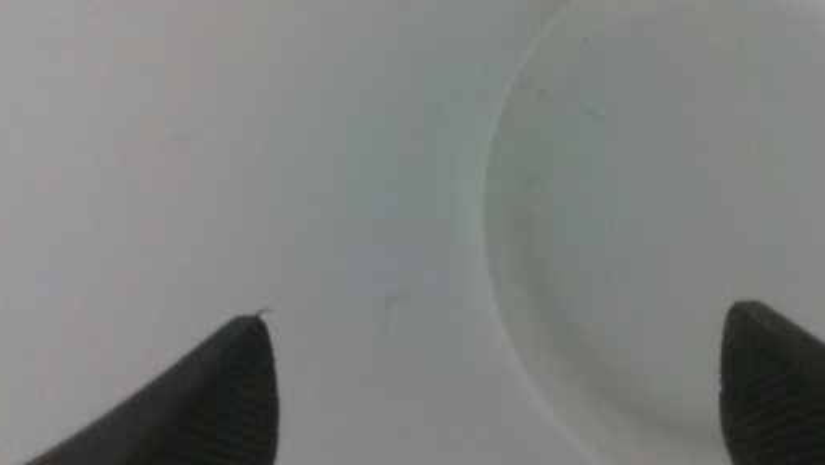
Question: what sideways move puts the gripper in line with the white bowl at (719, 159) in millimeters?
Answer: right 84 millimeters

Question: What is the remaining forward travel for the fingers to reach the white bowl at (719, 159) in millimeters?
Answer: 149 millimeters

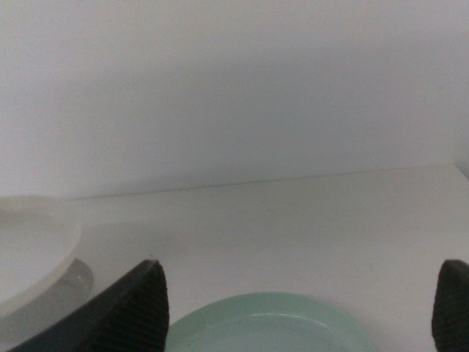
Question: what sideways move puts the gripper in line with the white bowl at (14, 249) in millimeters?
Answer: left 265 millimeters

Question: What is the remaining forward travel for the fingers to reach the green bowl at (273, 328) in millimeters?
Answer: 208 millimeters

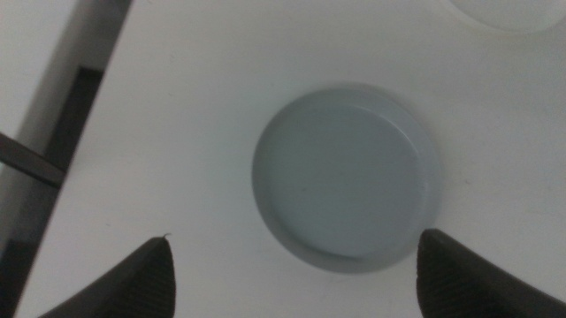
Question: what sideways move puts the gripper in line with the grey bowl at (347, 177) in millimeters?
Answer: right 59 millimeters

Question: What is the remaining forward travel for the fingers to reach the grey bowl in millimeters?
Answer: 258 millimeters

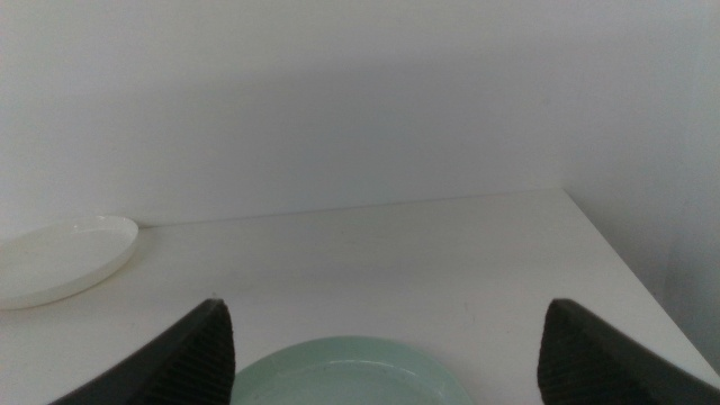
Question: what sideways move puts the gripper in line with the mint bowl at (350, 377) in millimeters?
Answer: left 12 millimeters

Question: What is the remaining forward travel for the fingers to reach the mint bowl in millimeters?
Answer: 209 millimeters

